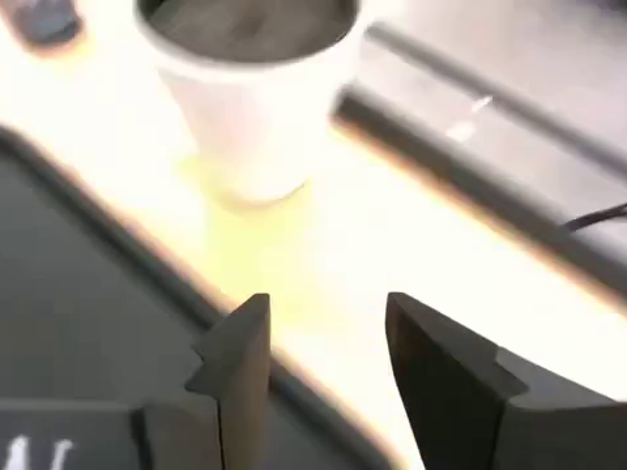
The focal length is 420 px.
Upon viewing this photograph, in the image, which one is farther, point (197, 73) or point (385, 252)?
point (385, 252)

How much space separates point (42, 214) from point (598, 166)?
1.633m

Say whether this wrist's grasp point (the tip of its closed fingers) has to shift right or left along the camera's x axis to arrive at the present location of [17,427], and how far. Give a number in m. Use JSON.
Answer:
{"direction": "left", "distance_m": 0.028}

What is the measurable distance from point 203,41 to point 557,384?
219 millimetres

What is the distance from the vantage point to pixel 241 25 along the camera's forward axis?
0.225 meters

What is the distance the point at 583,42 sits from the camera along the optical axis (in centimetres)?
174.4

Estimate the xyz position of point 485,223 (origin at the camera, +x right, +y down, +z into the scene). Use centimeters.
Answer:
(12.4, -0.8, 31.6)

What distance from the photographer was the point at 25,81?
13.76 inches

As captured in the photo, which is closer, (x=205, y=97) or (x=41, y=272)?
(x=205, y=97)

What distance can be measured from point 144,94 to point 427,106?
1.341m

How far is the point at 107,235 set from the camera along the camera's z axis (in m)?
0.274

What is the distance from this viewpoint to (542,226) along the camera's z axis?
0.300 meters

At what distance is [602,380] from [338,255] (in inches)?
7.03

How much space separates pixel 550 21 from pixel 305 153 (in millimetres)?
1990

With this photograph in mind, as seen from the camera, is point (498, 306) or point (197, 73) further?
point (498, 306)

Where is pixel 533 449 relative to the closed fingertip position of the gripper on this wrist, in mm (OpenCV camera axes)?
(24, 7, -57)

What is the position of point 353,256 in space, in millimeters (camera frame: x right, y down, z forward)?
(27, 15, 295)

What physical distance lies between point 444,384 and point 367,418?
0.190 metres

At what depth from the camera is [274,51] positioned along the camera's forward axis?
21.8cm

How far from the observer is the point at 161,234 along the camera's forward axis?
292 millimetres

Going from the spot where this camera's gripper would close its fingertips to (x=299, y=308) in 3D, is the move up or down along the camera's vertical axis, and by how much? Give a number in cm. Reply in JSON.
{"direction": "down", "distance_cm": 2.9}

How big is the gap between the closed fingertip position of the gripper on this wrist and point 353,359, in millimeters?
164

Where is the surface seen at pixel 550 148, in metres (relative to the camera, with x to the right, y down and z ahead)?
(0.797, -0.293, 1.471)

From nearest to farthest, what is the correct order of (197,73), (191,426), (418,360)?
(191,426) → (418,360) → (197,73)

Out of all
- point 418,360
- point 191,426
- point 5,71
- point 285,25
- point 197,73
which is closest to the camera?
point 191,426

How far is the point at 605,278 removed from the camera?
29.0 cm

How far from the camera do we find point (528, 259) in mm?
304
